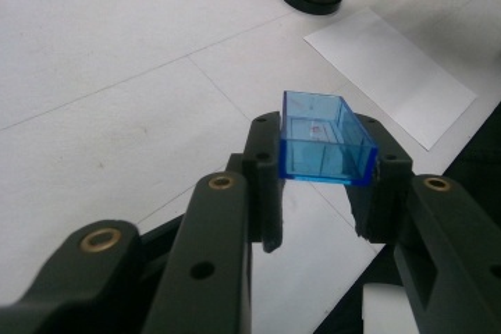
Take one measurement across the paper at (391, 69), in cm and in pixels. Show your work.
Physical span ≈ 14.5 cm
Edges: (340, 22), (451, 123)
Span in the image = sqrt((451 - 340)^2 + (123 - 22)^2) = 150 px
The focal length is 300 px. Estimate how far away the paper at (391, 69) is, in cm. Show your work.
Distance = focal length * physical span / span in the image = 300 * 14.5 / 150 = 29.0 cm
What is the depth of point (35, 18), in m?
0.212
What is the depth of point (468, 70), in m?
0.318
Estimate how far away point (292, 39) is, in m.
0.271
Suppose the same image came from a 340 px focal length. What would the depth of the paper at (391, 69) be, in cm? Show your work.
Distance = focal length * physical span / span in the image = 340 * 14.5 / 150 = 32.9 cm
